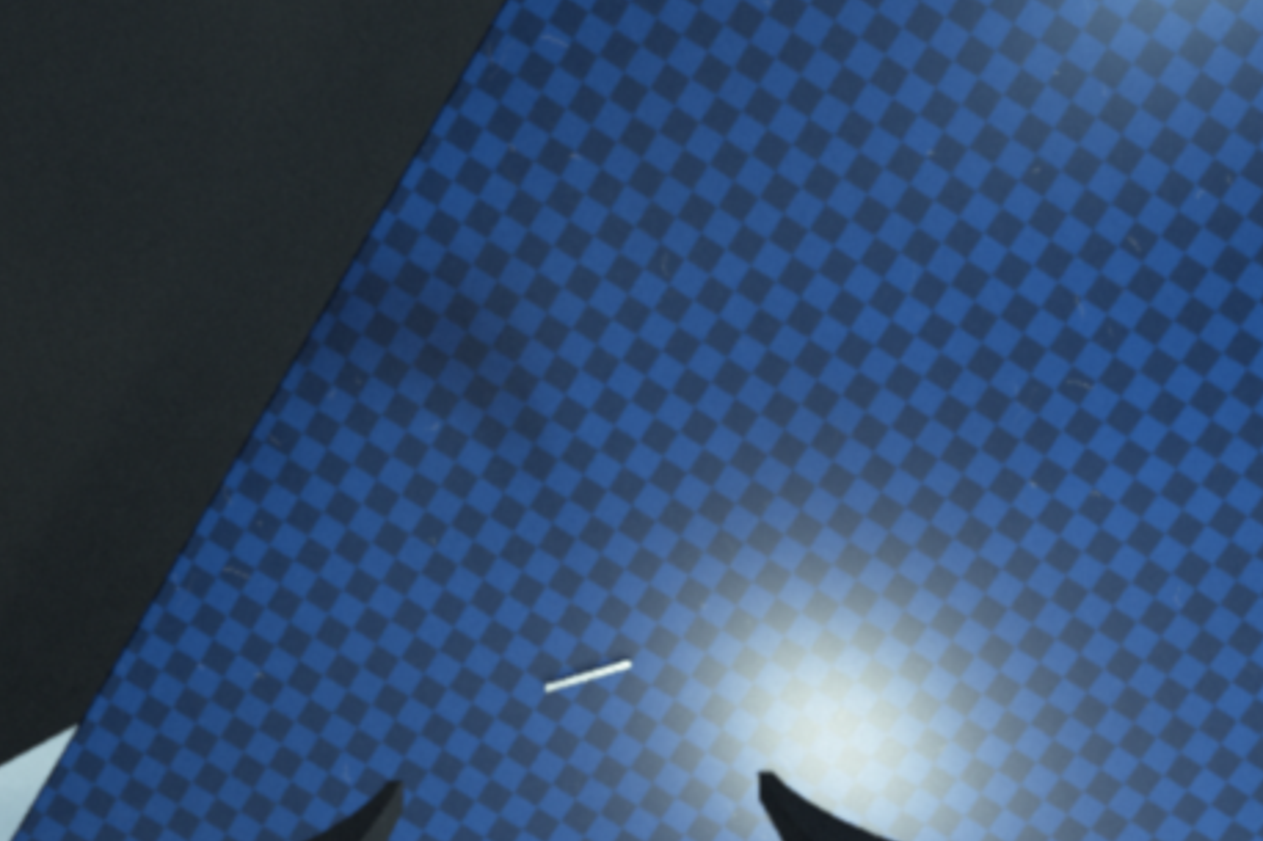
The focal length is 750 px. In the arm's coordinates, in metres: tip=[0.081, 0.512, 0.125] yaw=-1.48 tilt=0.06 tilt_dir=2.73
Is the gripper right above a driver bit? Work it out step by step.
Driver bit: at (588, 674)
Where the gripper would land: (587, 641)
Gap right in the image: about 0.000 m
Gap up in the image: about -0.010 m
Image right, in the arm's axes = (cos(yaw), sin(yaw)) = (cos(-1.48), sin(-1.48)) = (0.091, -0.996)
Image up, in the arm's axes = (-sin(yaw), cos(yaw)) = (0.996, 0.091)
Move = gap right * image right + gap up * image up = 0.000 * (0.091, -0.996) + (-0.010) * (0.996, 0.091) = (-0.010, -0.001) m
Goal = tip + move = (0.081, 0.512) + (-0.010, -0.001) = (0.071, 0.511) m
Length of the move = sqrt((-0.010)^2 + (-0.001)^2) = 0.010 m
Lined up (within 0.02 m)? 0.010 < 0.02, so yes
